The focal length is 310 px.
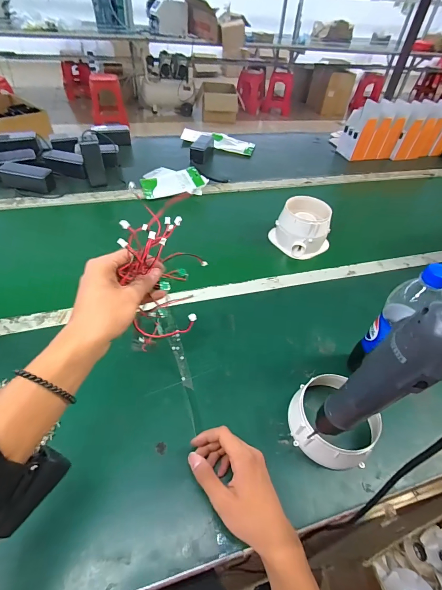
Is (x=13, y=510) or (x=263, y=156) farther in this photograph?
(x=263, y=156)

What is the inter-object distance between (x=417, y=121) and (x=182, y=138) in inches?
34.25

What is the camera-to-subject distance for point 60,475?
29.7 centimetres

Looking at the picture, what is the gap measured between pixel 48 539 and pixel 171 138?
1211 millimetres

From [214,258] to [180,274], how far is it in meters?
0.50

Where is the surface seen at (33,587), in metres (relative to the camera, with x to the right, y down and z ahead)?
(-0.246, 0.382, 0.399)

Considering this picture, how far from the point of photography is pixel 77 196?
849 millimetres

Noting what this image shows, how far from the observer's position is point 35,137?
0.98 meters

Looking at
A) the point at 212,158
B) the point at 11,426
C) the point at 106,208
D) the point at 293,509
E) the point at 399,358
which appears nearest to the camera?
the point at 399,358

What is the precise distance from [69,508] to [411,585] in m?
0.77

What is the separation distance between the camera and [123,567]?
0.34m

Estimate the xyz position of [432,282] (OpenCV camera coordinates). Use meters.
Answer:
(0.257, -0.015, 0.371)

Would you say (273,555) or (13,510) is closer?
(13,510)

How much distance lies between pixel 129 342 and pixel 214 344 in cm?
15.5

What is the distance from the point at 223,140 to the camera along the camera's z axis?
1181 millimetres

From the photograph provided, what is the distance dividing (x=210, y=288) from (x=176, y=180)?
17.57 inches

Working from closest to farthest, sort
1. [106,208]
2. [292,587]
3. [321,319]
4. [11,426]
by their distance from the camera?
[11,426] → [292,587] → [321,319] → [106,208]

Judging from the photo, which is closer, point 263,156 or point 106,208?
point 106,208

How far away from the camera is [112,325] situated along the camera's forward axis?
0.31m

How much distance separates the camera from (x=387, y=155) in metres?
1.21

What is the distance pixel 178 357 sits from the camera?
21.14 inches

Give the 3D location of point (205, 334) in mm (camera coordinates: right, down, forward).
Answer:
(-29, 74, 574)

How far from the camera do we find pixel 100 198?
2.874ft
